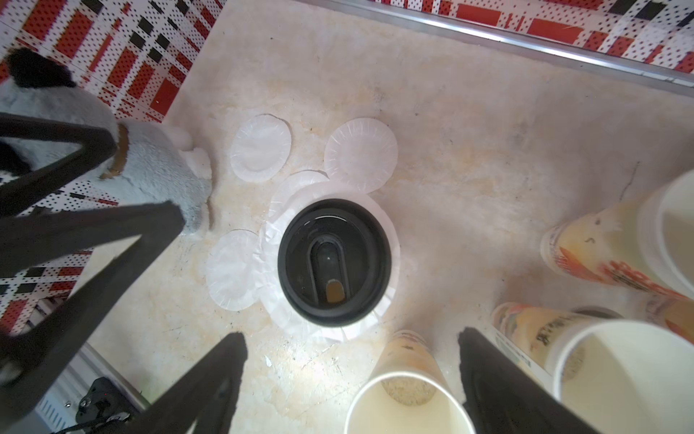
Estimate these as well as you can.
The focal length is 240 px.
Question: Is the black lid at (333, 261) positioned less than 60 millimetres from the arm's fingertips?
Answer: Nope

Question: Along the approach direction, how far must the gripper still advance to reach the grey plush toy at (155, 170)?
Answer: About 27.3 centimetres

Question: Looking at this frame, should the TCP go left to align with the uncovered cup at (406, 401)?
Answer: Nope

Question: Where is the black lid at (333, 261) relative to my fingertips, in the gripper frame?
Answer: Left by 1.2 centimetres, down by 2.0 centimetres and forward by 8.1 centimetres

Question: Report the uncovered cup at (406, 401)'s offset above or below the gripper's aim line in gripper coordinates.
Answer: Down by 21.0 centimetres

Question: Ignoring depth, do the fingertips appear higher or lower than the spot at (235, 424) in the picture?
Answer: Higher

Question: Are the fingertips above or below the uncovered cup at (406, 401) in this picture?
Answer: Above

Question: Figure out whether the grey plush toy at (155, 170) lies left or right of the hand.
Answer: Left

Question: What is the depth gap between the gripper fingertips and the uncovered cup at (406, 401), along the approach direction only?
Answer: About 9.4 centimetres

